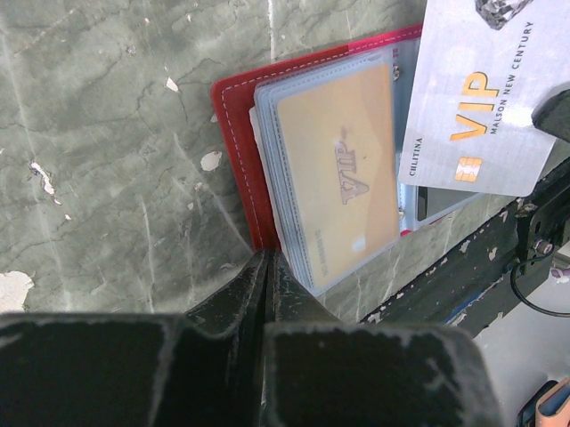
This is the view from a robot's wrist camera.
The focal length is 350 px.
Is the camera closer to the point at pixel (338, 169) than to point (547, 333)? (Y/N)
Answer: Y.
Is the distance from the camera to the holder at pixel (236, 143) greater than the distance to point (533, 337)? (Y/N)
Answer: N.
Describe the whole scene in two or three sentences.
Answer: A red card holder with stitched edges and clear plastic sleeves lies open on a worn grey-green marbled surface, and a pale card with VIP in gold letters is above its right side. Black gripper parts show at the bottom and at the right edge. A scuffed black strip runs along the edge of the surface at the lower right.
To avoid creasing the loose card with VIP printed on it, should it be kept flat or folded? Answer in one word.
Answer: Flat
